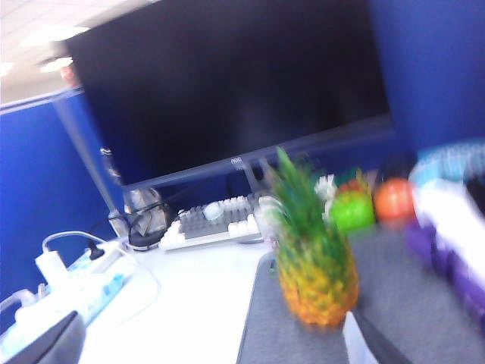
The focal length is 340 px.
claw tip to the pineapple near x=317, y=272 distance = 32.5 cm
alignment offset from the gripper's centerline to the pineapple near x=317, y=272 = 8.6 cm right; 21.8 cm down
